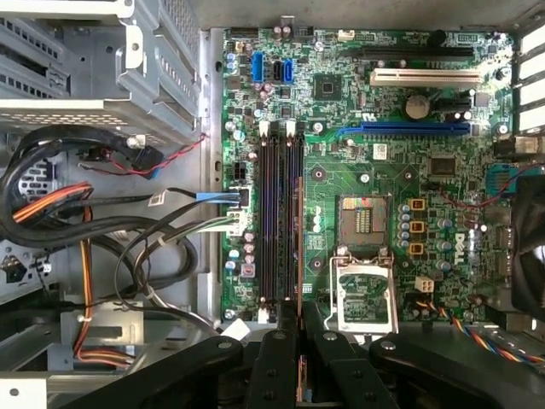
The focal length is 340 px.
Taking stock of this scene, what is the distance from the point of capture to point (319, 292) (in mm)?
286

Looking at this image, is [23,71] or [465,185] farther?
[465,185]

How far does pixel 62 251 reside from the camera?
29.3cm

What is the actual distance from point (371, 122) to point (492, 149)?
10.8 centimetres

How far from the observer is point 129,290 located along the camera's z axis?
27.4 centimetres

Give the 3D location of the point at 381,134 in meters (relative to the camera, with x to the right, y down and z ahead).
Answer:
(0.091, -0.058, 0.281)

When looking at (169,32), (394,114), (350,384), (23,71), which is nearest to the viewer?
(350,384)

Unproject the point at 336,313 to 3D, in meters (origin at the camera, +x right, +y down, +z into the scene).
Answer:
(0.051, 0.088, 0.270)

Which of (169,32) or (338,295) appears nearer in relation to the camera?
(169,32)

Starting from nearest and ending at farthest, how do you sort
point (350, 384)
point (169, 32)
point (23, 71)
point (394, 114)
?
point (350, 384)
point (169, 32)
point (23, 71)
point (394, 114)

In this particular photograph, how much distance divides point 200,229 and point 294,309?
10.6 centimetres

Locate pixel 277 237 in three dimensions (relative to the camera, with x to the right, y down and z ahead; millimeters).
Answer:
(4, 27, 279)

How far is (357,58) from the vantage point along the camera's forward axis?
27.8 cm

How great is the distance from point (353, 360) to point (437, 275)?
0.223 metres

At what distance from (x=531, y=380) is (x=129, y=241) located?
312 mm

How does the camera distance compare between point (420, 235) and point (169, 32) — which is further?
point (420, 235)

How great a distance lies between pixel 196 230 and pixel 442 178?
207 mm

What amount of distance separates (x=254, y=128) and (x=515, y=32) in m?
0.232

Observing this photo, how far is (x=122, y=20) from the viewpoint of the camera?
0.447 ft

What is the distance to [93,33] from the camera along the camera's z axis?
0.290 meters

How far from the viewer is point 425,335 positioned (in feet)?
0.932

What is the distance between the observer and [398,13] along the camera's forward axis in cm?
25.8

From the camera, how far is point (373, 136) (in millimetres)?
282
